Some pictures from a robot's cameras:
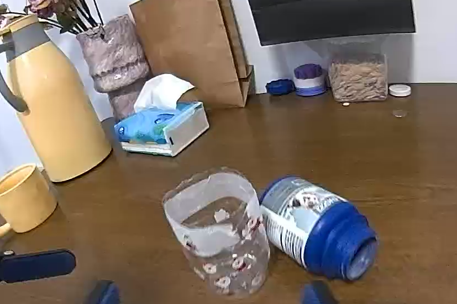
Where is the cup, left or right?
left
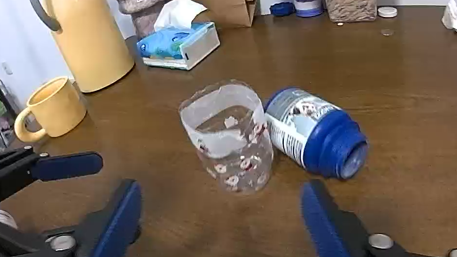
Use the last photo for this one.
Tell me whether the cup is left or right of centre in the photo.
left
